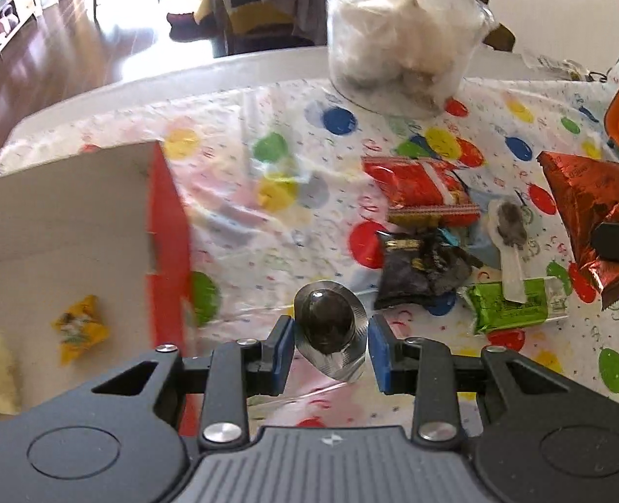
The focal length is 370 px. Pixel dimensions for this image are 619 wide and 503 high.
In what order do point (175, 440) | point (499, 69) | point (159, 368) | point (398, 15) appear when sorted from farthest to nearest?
point (499, 69) > point (398, 15) > point (159, 368) > point (175, 440)

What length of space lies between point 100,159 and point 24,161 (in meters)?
0.272

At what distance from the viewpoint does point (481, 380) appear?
0.090 m

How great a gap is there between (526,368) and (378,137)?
376 millimetres

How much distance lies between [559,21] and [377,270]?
3.295 feet

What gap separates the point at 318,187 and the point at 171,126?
8.19 inches

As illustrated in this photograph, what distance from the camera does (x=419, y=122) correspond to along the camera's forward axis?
1.435 feet

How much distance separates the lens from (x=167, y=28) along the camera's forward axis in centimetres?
214.0

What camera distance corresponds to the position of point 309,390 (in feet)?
0.866

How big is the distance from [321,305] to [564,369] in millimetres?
269

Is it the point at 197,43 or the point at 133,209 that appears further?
the point at 197,43

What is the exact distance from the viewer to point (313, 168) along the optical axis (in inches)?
15.12

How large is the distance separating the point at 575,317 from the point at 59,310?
1.651ft

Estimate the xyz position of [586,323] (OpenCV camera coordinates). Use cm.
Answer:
(28.3, 7.8, 29.4)

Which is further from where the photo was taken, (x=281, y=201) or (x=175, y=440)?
(x=281, y=201)

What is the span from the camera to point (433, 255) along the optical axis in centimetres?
30.0

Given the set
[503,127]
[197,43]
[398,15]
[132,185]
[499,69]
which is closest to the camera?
[132,185]

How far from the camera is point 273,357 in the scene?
0.359 ft

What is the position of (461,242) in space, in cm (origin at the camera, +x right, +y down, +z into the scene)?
(14.7, -0.8, 33.7)

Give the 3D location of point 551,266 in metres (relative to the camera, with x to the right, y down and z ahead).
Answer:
(0.257, 0.019, 0.330)

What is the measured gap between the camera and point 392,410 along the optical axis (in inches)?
10.12

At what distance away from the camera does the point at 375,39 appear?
37.6 cm

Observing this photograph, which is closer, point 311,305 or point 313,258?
point 311,305
